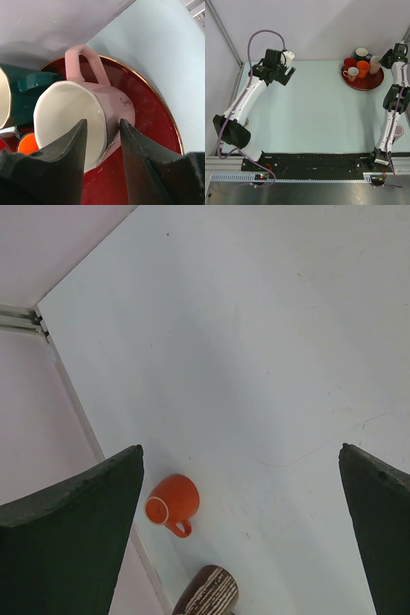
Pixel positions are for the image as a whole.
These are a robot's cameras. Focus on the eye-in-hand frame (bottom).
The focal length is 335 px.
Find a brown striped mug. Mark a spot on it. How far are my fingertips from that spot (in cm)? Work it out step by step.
Where the fingertips would meet: pixel (241, 452), depth ≈ 14.9 cm
Brown striped mug: pixel (209, 592), depth ≈ 41.4 cm
Ahead = object depth − fingertip depth = 41.4 − 14.9 = 26.5 cm
Right of the fingertips ≈ -4.3 cm
Down from the fingertips ≈ 20.7 cm
Total distance = √(ahead² + right² + down²) = √(26.5² + (-4.3)² + 20.7²) = 33.9 cm
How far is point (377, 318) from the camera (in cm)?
35.2
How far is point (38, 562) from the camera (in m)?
0.074
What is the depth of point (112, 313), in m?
0.483
